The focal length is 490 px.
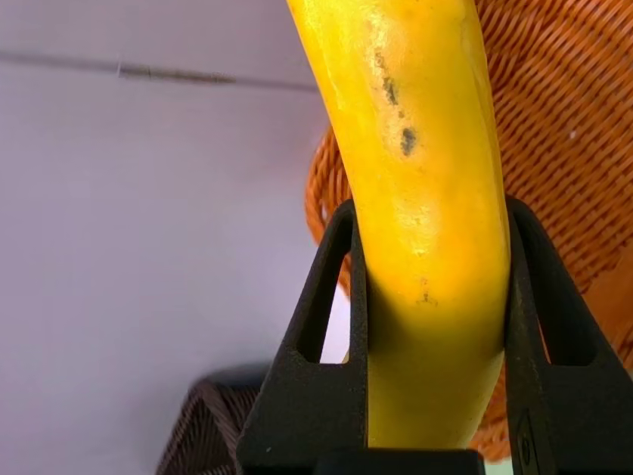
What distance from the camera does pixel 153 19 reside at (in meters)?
0.21

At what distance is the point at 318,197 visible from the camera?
1.086 feet

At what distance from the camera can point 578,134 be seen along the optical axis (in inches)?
9.59

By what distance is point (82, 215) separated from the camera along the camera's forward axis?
27.8cm

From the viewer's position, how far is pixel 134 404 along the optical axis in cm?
47.0

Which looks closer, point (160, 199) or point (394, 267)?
point (394, 267)

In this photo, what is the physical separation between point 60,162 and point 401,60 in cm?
21.5

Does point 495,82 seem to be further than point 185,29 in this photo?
Yes

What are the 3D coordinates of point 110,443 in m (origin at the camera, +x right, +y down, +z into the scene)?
(-0.198, 0.201, 0.509)

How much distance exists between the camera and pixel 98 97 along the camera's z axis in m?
0.23

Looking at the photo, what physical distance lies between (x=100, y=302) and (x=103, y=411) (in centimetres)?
16.6

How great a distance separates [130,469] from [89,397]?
214 mm

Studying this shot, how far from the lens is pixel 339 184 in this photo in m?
0.32

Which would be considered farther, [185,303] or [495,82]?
[185,303]

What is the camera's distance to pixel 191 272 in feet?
1.18

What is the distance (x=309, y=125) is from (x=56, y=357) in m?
0.24

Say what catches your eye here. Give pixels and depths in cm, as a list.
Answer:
- yellow banana (412,147): 8.2 cm

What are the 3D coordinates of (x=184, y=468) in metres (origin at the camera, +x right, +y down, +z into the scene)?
(-0.153, 0.275, 0.610)
